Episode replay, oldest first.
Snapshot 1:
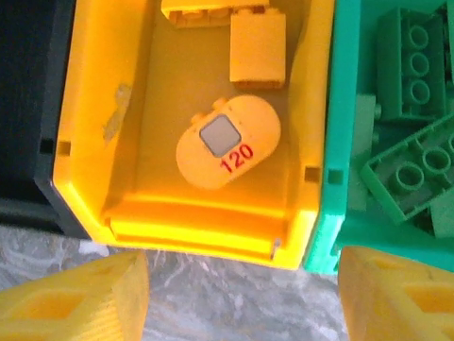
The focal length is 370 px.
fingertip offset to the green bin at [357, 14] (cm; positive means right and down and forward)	[+5.1, -4.8, +9.8]
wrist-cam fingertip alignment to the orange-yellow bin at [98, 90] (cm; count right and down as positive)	[-7.2, -1.0]
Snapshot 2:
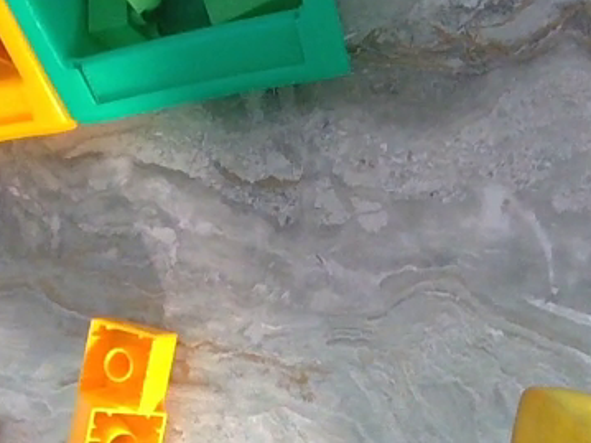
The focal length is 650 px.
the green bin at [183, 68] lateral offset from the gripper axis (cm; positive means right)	-2.4
